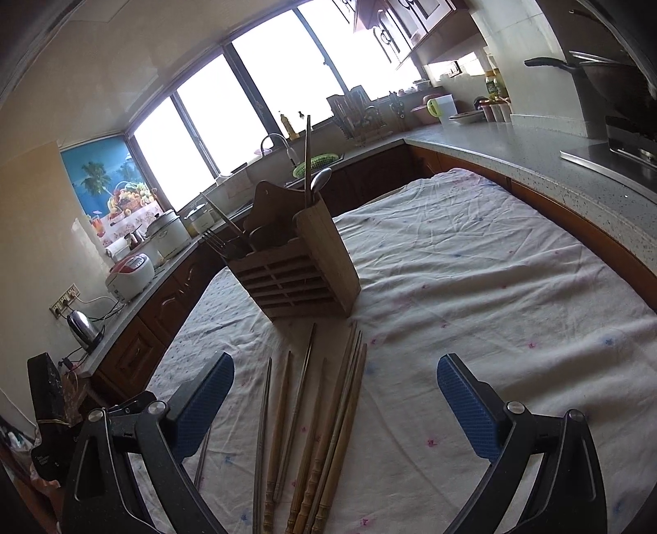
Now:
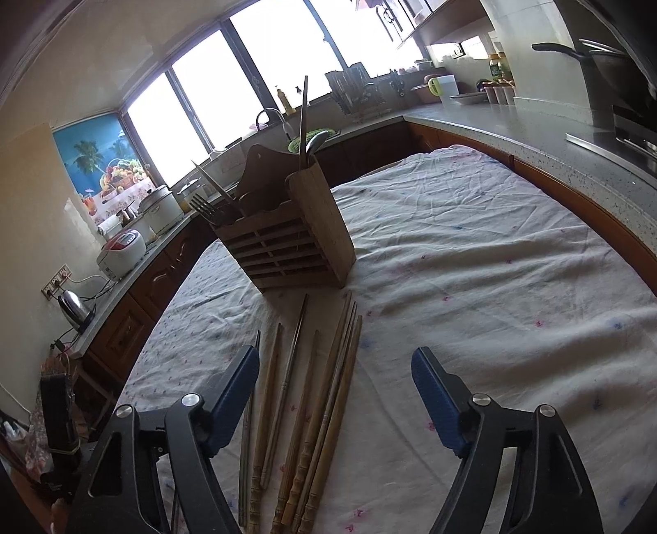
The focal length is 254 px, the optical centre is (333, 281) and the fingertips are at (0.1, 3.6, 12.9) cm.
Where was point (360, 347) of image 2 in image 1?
[365, 373]
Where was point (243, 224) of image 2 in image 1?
[254, 258]
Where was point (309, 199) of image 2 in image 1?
[315, 236]
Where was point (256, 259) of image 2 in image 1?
[266, 291]
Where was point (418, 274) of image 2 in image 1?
[418, 302]
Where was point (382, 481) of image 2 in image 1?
[387, 492]
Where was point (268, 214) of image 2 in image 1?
[278, 250]
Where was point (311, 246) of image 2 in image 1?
[318, 279]
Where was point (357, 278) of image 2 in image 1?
[361, 308]
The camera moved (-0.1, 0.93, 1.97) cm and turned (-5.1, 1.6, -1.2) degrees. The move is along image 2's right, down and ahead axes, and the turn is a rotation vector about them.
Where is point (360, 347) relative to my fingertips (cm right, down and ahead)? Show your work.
Same point in image 1: (365, 373)
Lens distortion: small
Without the rotation = (365, 373) rotated by (5.1, -1.6, 1.2) degrees = (355, 348)
Parallax in x = 355 - 360 = -5 px, too small to triangulate
Estimated depth: about 21.9 cm
Right of the camera = (x - centre x) * depth / focal length = (360 - 333) * 21.9 / 254 = 2.3 cm
Down from the camera = (y - centre y) * depth / focal length = (347 - 281) * 21.9 / 254 = 5.7 cm
Offset = (right, down, depth) - fingertips = (2.3, 5.7, 21.9) - (0.1, 3.6, 12.9) = (2.2, 2.1, 9.0) cm
Would closing now pinch that exact spot? no
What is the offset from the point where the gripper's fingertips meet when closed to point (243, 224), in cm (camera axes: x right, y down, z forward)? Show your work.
Same point in image 1: (254, 258)
Lens distortion: small
Without the rotation = (254, 258) rotated by (5.1, -1.6, 1.2) degrees = (246, 233)
Parallax in y = 233 - 224 = 9 px, too small to triangulate
Estimated depth: about 27.6 cm
Right of the camera: about -10.4 cm
Down from the camera: about -6.7 cm
Offset = (right, down, depth) - fingertips = (-10.4, -6.7, 27.6) - (0.1, 3.6, 12.9) = (-10.5, -10.3, 14.7) cm
Would closing now pinch that exact spot? no
